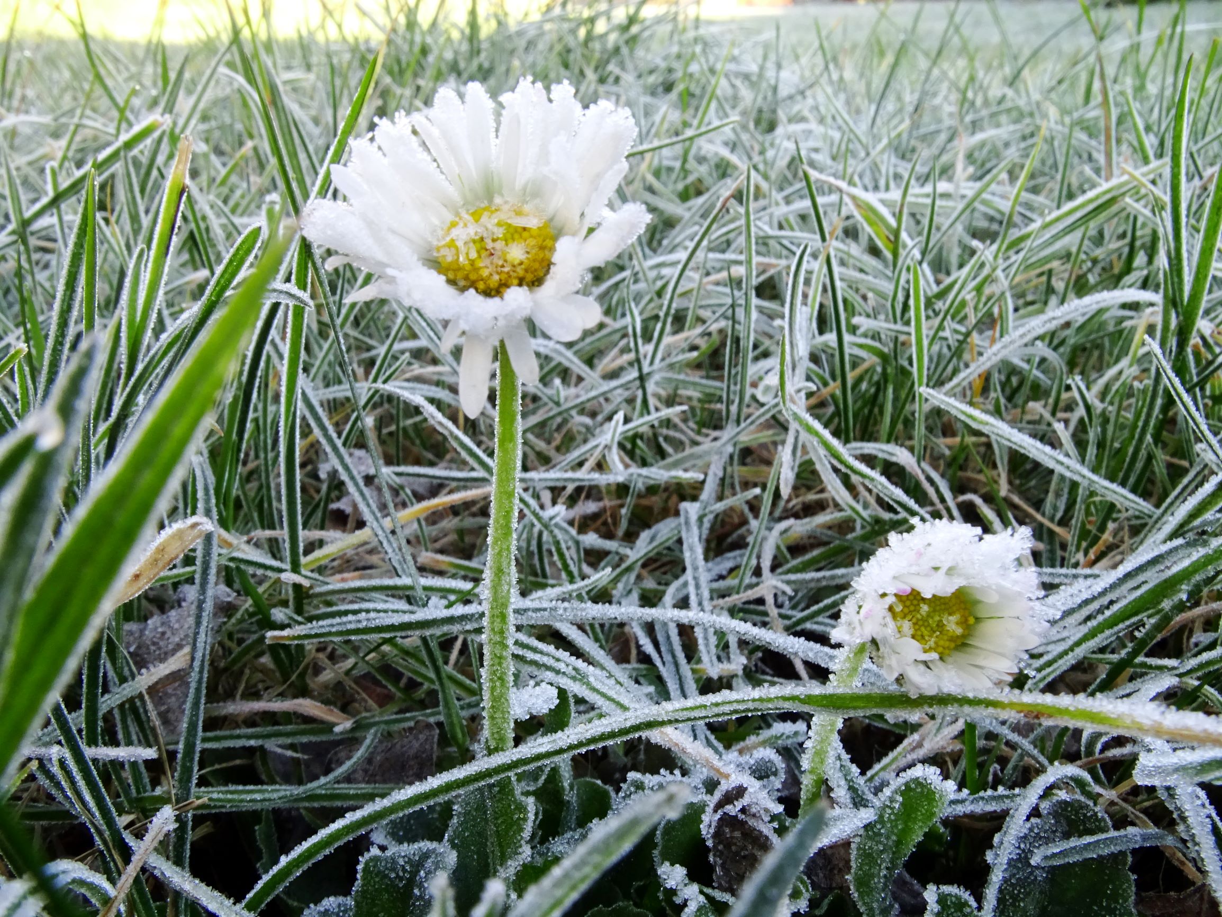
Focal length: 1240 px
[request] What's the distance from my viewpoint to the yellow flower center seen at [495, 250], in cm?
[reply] Depth: 8.6 centimetres.
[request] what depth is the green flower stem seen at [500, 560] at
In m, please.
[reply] That's 0.086 metres.
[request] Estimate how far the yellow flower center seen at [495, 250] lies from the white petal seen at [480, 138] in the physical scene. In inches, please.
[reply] Just about 0.4 inches.
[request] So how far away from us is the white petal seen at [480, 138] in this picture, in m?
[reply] Its depth is about 0.091 metres.
